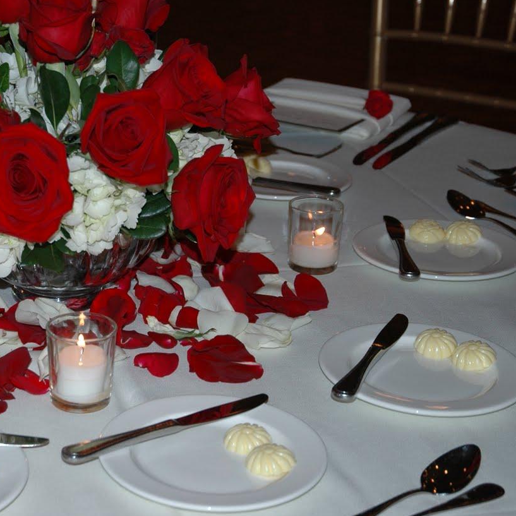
How much jaw opening does the clear glass votive holder at (x=81, y=360) require? (Unit: metres)
Answer:
0.05 m
What's the end-to-end length of the clear glass votive holder at (x=81, y=360)? (Unit: metres)
Answer:
I'd say 0.08 m.
Seen from the camera, which is farther off, the white folded napkin at (x=337, y=103) or the clear glass votive holder at (x=81, y=360)?
Answer:
Looks like the white folded napkin.
